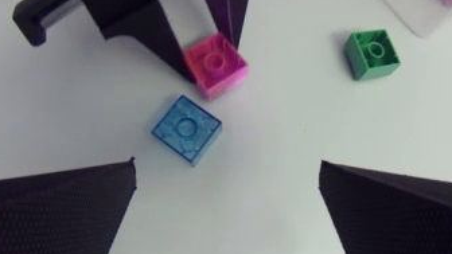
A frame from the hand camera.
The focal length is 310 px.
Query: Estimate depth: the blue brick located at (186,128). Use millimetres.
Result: Its depth is about 183 mm.
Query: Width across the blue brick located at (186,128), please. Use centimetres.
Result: Around 3.4 cm across.
